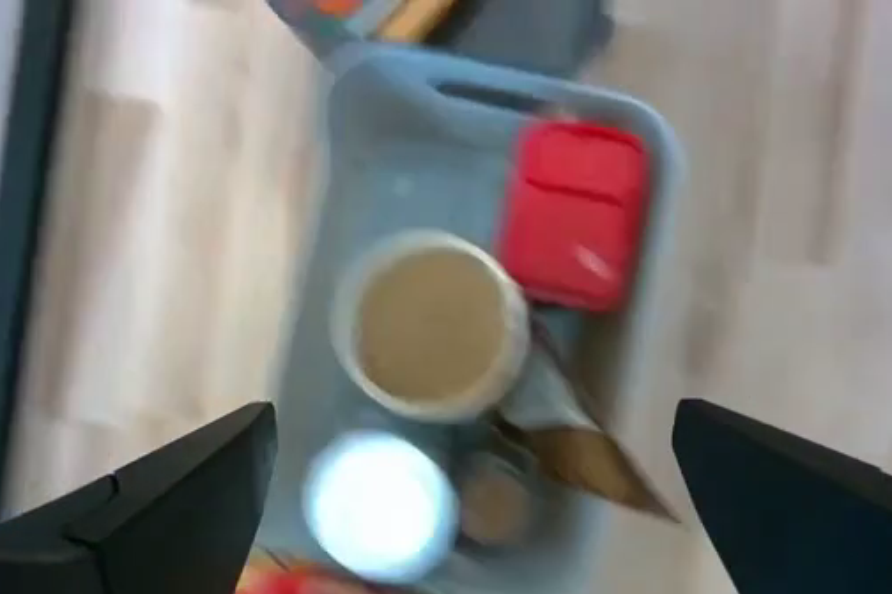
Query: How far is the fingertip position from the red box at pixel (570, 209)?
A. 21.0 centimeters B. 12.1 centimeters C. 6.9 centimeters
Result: B.
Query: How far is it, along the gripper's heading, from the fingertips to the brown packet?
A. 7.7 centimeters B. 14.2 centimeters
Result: A.
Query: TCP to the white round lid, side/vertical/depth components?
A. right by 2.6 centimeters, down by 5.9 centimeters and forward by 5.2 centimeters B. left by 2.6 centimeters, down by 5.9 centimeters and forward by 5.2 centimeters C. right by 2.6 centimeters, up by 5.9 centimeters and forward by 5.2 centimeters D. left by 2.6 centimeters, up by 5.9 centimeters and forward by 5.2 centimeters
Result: B.
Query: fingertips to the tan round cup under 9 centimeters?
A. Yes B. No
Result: A.
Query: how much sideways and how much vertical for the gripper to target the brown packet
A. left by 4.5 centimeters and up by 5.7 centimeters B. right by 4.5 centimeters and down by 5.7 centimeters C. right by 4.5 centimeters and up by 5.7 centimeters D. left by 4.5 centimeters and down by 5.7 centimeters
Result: B.
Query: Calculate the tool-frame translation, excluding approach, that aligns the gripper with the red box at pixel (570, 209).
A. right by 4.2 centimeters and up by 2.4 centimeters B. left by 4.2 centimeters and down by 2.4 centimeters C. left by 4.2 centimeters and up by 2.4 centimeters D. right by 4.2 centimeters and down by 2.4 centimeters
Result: A.
